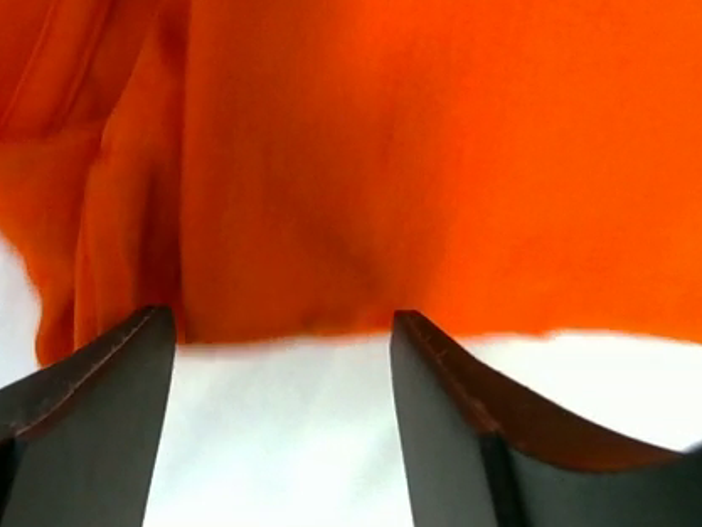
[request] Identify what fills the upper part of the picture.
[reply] It is a piece of orange fabric that looks like a garment.
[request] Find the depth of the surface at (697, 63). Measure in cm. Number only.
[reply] 16.0
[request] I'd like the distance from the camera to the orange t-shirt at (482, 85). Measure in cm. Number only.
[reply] 14.9
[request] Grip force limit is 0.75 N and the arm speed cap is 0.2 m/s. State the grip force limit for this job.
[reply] 0.75 N
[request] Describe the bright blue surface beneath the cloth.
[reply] The surface beneath the cloth is white, not bright blue.
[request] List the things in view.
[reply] Orange cloth, white surface, two dark gripper fingers.
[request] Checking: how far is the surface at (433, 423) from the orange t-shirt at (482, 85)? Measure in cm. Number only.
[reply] 8.0
